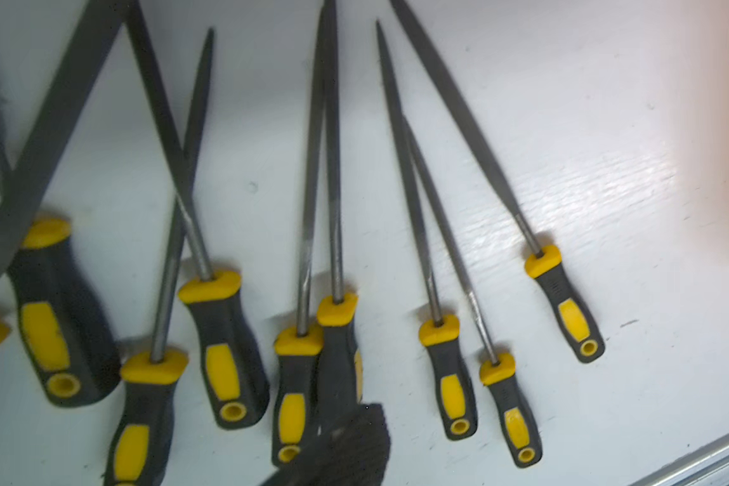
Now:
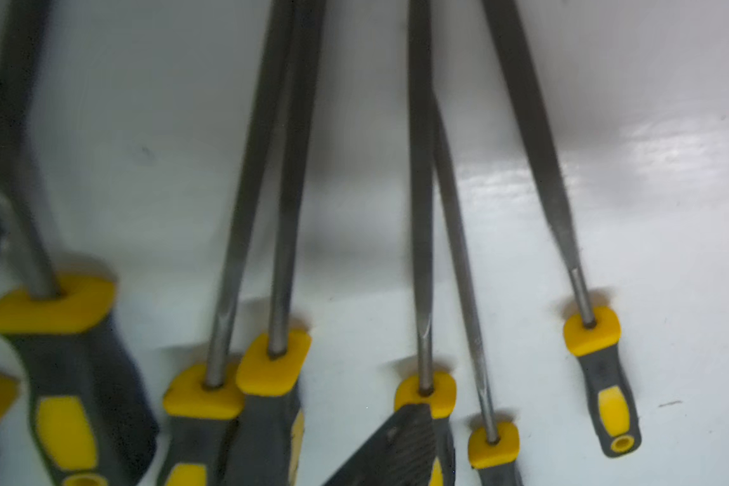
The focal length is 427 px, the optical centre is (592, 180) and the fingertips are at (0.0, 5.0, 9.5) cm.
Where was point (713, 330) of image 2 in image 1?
[640, 254]
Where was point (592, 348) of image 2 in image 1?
[542, 269]
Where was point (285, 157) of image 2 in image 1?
[328, 172]
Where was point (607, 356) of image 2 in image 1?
[557, 277]
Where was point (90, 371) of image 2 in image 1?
[232, 327]
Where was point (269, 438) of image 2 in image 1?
[342, 363]
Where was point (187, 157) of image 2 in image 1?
[274, 185]
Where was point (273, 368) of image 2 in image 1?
[338, 309]
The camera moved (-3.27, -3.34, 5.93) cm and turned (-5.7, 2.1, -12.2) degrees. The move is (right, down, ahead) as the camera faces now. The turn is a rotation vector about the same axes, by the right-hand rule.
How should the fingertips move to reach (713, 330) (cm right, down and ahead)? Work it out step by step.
In image 1: (640, 254)
Lens distortion: small
With the camera's turn undone = (640, 254) rotated by (5.7, -2.1, 12.2) degrees = (612, 218)
Parallax in y = 218 - 330 = -112 px
Pixels from centre = 218 - 180 = 38 px
Depth = (focal length * move down - pixels from centre * move ahead) / parallax = (427 * (-3.34) - 38 * 5.93) / (-112) = (-1426.18 - 225.34) / (-112) = -1651.52 / (-112) = 14.7 cm
Right of the camera: about 4.2 cm
Down from the camera: about 4.9 cm
Offset = (right, down, depth) - fingertips = (4.2, 4.9, 14.7) - (0.0, 5.0, 9.5) = (4.2, -0.1, 5.2) cm
If I closed now, would that point be between the fingertips? no
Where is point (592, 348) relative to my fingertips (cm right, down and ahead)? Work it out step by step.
In image 1: (542, 269)
Lens distortion: small
With the camera's turn undone = (542, 269) rotated by (5.7, -2.1, 12.2) degrees = (514, 212)
Parallax in y = 212 - 348 = -136 px
Pixels from centre = 212 - 180 = 32 px
Depth = (focal length * move down - pixels from centre * move ahead) / parallax = (427 * (-3.34) - 32 * 5.93) / (-136) = (-1426.18 - 189.76) / (-136) = -1615.94 / (-136) = 11.9 cm
Right of the camera: about 0.0 cm
Down from the camera: about 4.4 cm
Offset = (right, down, depth) - fingertips = (0.0, 4.4, 11.9) - (0.0, 5.0, 9.5) = (0.0, -0.6, 2.4) cm
If I closed now, would that point be between the fingertips? no
